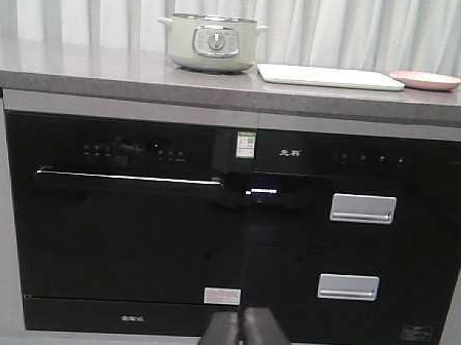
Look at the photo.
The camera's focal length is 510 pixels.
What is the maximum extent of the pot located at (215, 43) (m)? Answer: 0.23 meters
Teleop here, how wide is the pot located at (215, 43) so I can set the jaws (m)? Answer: 0.13 meters
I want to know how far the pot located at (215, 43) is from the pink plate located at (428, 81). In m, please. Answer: 0.57 meters
